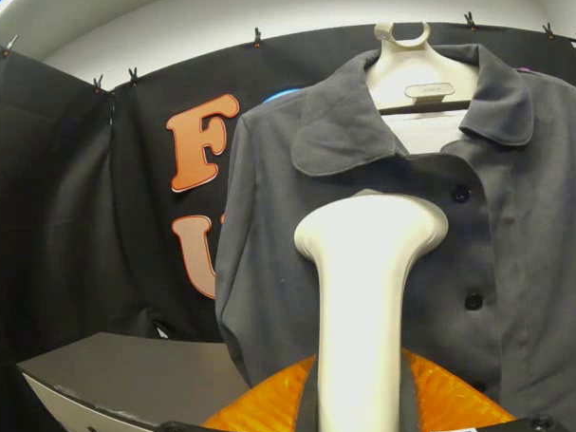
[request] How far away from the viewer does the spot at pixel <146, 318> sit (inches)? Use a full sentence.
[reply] Seen from the camera, the spot at pixel <146, 318> lies at a depth of 49.2 inches.
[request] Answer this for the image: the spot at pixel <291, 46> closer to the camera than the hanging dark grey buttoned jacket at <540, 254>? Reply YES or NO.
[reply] NO
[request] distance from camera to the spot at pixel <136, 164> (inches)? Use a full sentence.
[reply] The range from the camera to the spot at pixel <136, 164> is 50.7 inches.
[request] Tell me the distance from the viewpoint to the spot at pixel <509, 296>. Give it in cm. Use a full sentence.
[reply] The estimated depth of the spot at pixel <509, 296> from the camera is 21.9 centimetres.
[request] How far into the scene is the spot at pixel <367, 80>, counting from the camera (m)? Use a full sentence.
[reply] Seen from the camera, the spot at pixel <367, 80> lies at a depth of 0.329 metres.
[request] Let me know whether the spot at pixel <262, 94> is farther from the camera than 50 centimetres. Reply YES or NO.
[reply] YES
